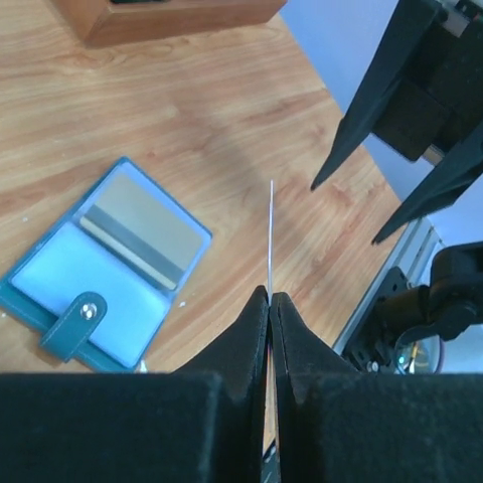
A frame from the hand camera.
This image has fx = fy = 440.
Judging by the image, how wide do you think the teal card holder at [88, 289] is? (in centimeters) 10.3 cm.
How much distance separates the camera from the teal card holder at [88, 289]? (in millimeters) 295 mm.
